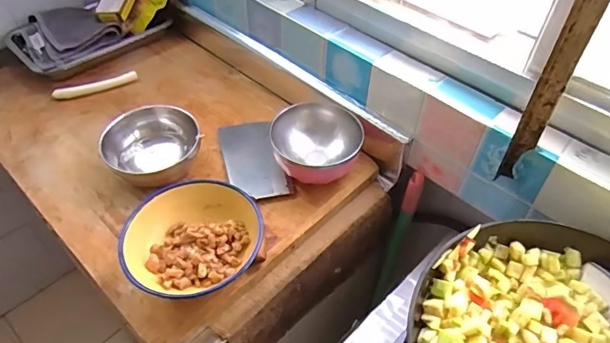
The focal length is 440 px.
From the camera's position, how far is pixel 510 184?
605mm

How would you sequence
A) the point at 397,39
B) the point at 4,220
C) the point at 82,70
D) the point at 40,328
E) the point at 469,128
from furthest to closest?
the point at 40,328 → the point at 4,220 → the point at 82,70 → the point at 397,39 → the point at 469,128

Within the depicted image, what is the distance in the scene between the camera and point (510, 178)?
60.4cm

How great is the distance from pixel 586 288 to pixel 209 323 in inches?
18.32

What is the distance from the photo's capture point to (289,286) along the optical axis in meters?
0.642

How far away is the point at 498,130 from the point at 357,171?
23.5 centimetres

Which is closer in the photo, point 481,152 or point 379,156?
point 481,152

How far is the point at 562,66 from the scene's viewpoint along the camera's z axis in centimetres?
47.6

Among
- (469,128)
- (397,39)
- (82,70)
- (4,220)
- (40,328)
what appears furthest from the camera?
(40,328)

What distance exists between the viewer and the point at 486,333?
1.535 feet

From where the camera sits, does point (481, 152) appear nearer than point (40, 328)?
Yes

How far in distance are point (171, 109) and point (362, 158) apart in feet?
1.049

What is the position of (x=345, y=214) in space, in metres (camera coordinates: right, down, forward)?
(0.066, 0.069, 0.710)

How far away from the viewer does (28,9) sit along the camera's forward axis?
93.1 cm

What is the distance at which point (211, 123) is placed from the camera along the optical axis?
2.653ft

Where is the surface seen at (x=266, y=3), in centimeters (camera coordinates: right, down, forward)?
(-6.8, -30.0, 79.6)

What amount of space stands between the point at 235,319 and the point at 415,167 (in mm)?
367

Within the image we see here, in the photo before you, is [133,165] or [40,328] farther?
[40,328]

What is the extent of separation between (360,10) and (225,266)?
0.477 m

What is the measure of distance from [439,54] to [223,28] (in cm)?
46.7

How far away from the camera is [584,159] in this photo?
0.547m

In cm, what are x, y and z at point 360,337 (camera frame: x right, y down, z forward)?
(8.6, 25.8, 68.1)

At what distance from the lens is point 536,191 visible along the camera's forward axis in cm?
58.3
